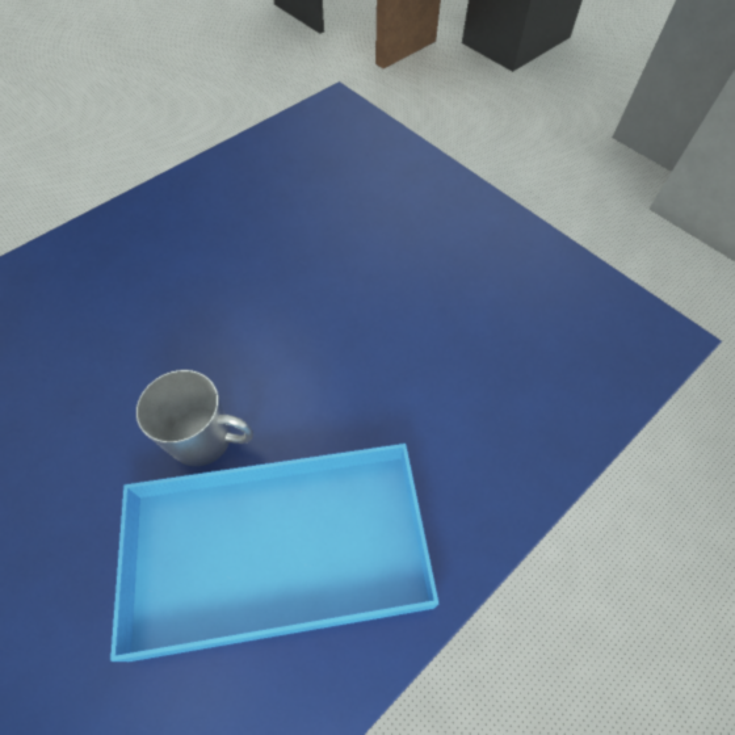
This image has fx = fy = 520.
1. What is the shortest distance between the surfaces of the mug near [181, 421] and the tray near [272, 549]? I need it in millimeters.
21
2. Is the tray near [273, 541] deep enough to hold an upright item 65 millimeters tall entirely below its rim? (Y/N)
N
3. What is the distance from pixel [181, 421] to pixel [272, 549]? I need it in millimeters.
190
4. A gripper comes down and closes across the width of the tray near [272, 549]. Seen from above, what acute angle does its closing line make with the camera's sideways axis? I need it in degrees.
80
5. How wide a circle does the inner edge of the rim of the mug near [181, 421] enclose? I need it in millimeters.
82
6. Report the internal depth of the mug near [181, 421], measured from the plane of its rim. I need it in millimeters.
83
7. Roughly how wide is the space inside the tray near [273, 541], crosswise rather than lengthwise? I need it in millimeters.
158
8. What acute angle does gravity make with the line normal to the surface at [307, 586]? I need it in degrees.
0
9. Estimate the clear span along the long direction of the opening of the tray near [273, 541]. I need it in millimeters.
297
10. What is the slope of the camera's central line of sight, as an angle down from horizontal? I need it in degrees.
60
